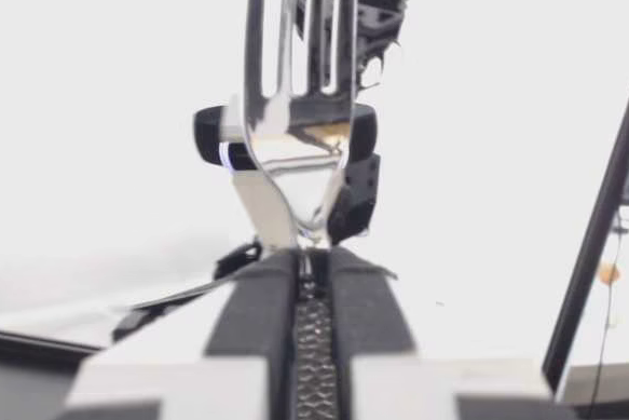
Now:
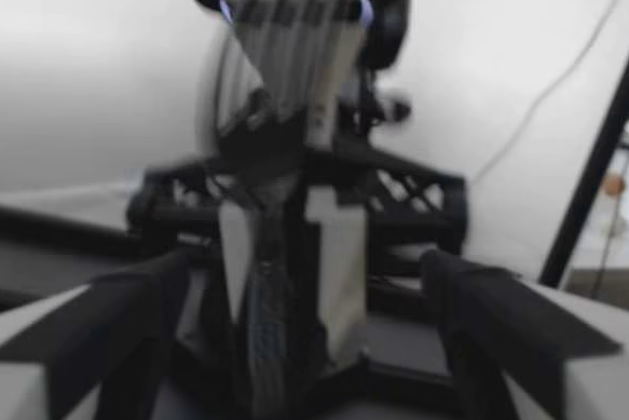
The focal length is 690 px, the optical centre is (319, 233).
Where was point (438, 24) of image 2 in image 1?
[419, 138]
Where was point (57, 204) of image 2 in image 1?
[51, 325]
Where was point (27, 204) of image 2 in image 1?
[21, 327]
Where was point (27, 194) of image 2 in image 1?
[21, 317]
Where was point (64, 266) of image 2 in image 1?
[56, 394]
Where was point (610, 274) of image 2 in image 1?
[607, 369]
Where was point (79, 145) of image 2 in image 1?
[73, 264]
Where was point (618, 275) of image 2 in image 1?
[615, 370]
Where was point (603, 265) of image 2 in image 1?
[601, 359]
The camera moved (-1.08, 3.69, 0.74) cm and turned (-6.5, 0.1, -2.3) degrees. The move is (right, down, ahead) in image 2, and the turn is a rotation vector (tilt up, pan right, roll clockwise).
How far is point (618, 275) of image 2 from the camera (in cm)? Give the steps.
In image 1: (615, 370)
Lens distortion: small
Without the rotation = (615, 370) rotated by (6.5, -0.1, 2.3) degrees = (605, 302)
Disparity in y = 302 - 275 = 27 px
Pixels from centre = 302 - 233 = 69 px
Depth = (focal length * move down - pixels from centre * move ahead) / disparity = (690 * 3.69 - 69 * 0.74) / 27 = (2546.1 - 51.06) / 27 = 2495.04 / 27 = 92.4 cm
